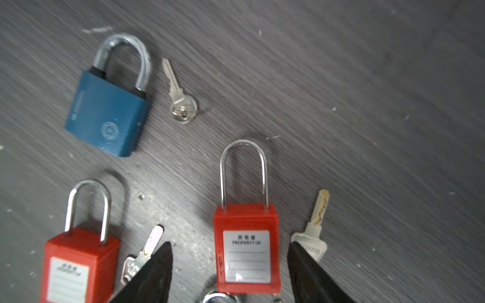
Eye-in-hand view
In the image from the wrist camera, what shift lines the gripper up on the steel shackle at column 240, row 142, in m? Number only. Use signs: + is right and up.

0.007, 0.042

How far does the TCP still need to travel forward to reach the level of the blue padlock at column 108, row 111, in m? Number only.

0.045

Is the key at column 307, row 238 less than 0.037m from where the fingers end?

No

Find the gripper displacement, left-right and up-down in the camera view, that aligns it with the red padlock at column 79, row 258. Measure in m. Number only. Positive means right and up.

-0.096, -0.019

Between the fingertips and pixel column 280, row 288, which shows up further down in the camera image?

Pixel column 280, row 288

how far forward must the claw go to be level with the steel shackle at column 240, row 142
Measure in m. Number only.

0.042

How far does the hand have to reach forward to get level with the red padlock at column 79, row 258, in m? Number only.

0.008

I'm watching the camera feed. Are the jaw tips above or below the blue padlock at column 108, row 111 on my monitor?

Below

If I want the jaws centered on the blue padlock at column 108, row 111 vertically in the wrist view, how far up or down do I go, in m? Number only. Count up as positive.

0.061

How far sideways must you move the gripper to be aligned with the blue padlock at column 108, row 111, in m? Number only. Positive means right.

-0.075

